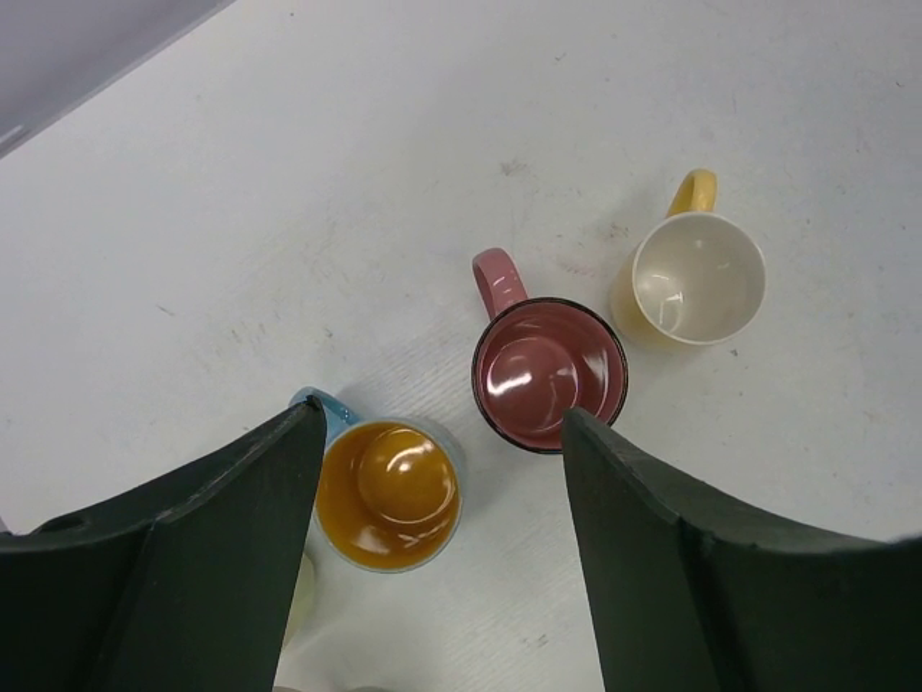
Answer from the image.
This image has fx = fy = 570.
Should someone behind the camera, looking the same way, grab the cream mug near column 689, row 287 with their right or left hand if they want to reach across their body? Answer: Left.
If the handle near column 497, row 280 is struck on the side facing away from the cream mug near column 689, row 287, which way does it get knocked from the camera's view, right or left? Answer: Right.
